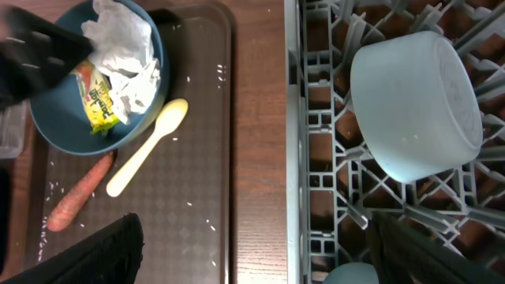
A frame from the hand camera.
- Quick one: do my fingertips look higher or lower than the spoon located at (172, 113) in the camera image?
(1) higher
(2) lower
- (2)
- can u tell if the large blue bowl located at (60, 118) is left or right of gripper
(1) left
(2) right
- (1)
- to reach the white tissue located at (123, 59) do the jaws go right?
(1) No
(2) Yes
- (1)
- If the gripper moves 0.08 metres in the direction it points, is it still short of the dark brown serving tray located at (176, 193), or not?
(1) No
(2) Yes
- (2)
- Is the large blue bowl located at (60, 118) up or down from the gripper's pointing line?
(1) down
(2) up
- (1)
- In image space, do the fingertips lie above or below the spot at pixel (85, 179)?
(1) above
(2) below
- (2)
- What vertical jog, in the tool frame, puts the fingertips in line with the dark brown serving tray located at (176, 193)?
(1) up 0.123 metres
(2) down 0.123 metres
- (2)
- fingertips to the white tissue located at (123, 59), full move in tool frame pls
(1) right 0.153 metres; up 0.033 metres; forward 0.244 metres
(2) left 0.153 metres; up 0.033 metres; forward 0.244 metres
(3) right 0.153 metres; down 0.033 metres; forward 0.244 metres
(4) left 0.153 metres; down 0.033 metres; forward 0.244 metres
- (2)
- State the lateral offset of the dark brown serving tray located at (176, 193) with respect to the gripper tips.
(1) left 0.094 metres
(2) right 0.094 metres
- (1)
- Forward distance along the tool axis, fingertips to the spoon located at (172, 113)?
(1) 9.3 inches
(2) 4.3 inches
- (1)
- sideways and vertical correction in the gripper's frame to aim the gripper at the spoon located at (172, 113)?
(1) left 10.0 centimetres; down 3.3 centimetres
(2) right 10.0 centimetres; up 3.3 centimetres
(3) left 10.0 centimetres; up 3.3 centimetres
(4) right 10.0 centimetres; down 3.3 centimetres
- (1)
